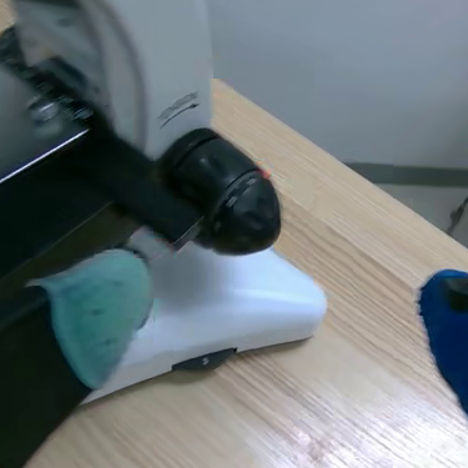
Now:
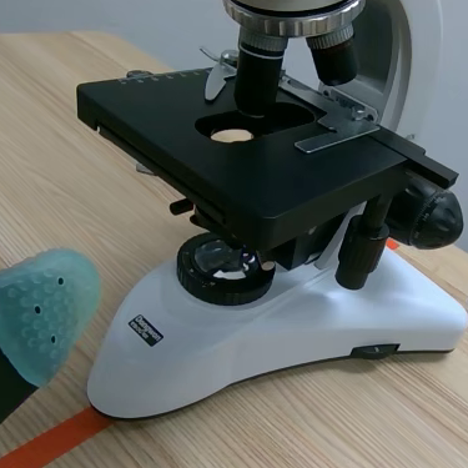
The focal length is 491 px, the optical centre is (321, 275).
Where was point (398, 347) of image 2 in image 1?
[236, 350]
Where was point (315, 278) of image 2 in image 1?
hidden
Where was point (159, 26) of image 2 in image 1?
out of view
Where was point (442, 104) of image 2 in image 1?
out of view
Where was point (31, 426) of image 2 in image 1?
out of view
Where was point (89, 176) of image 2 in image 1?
out of view
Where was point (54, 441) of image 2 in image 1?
out of view
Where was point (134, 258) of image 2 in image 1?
out of view
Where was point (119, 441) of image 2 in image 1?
out of view
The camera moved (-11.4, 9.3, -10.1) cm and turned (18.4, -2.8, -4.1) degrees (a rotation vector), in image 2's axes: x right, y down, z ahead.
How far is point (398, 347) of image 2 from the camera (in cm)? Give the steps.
Same point in image 1: (236, 350)
Lens distortion: small
Corrected for the turn = (236, 350) rotated by (-18.4, 2.8, 4.1) degrees = (241, 518)
Disparity in y = 518 - 347 = 171 px
Pixels from centre = 518 - 275 = 243 px
Depth = (focal length × move down - pixels from centre × move ahead) / disparity = (491 × 9.3 - 243 × (-10.1)) / 171 = (4566.3 - (-2454.3)) / 171 = 7020.6 / 171 = 41.1 cm
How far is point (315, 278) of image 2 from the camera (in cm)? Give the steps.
Same point in image 1: hidden, so can't triangulate
Estimated depth ≈ 36.0 cm
